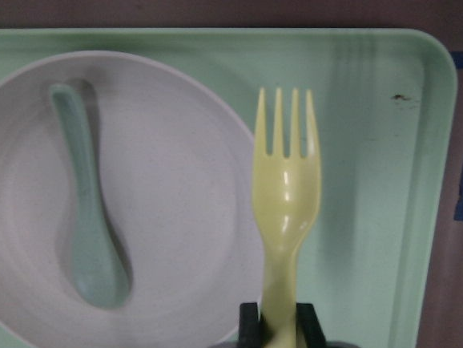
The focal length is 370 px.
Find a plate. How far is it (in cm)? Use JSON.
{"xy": [175, 147], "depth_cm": 22.5}
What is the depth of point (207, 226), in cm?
23.8
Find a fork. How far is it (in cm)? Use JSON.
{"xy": [285, 194], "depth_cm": 14.8}
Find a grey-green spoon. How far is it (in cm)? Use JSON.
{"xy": [98, 273], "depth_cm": 23.4}
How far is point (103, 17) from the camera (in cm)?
20.8
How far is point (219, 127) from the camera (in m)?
0.212
